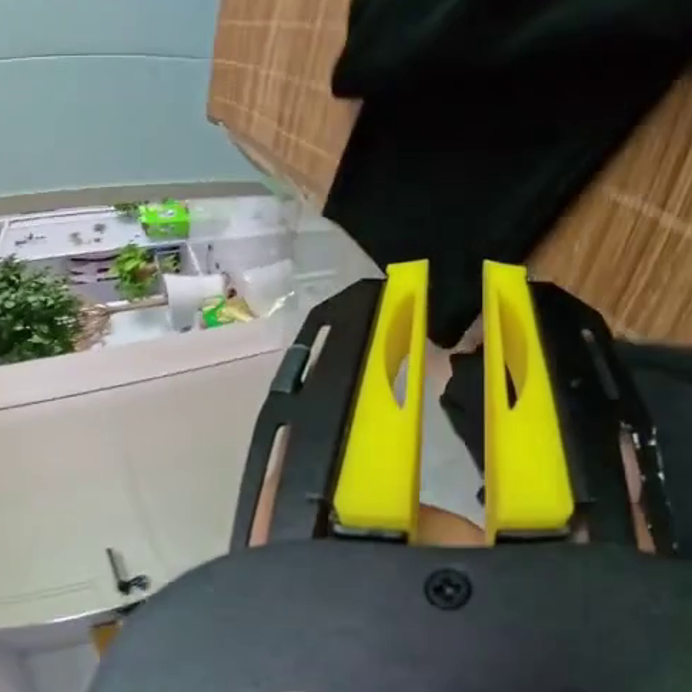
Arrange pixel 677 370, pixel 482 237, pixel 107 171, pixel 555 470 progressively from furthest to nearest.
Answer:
1. pixel 107 171
2. pixel 482 237
3. pixel 677 370
4. pixel 555 470

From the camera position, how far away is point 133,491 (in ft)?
5.259

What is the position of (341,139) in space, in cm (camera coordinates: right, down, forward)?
(-1.3, -21.8, 39.7)

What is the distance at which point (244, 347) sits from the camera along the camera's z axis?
2.383 meters

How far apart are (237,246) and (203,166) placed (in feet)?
5.767

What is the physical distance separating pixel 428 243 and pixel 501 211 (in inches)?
2.93

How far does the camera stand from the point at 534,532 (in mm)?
61

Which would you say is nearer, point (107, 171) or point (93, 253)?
point (107, 171)

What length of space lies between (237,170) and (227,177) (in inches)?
1.94

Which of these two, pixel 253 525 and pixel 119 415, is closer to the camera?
pixel 253 525

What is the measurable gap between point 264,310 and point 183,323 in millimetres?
662

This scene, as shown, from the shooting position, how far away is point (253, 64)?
22.01 inches

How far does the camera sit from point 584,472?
0.212 ft

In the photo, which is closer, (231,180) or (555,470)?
(555,470)

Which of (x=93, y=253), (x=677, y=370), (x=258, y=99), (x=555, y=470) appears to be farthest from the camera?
(x=93, y=253)

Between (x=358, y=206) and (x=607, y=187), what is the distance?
23.3 centimetres

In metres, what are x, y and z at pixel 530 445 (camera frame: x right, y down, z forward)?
(0.034, 0.020, 0.071)

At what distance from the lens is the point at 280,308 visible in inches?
99.33

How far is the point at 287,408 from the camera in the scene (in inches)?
3.44

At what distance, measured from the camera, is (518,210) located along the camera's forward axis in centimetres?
23.6

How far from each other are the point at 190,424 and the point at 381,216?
1812mm

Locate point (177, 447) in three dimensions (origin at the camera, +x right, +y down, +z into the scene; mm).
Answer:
(-781, 472, 1808)

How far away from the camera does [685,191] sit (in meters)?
0.153
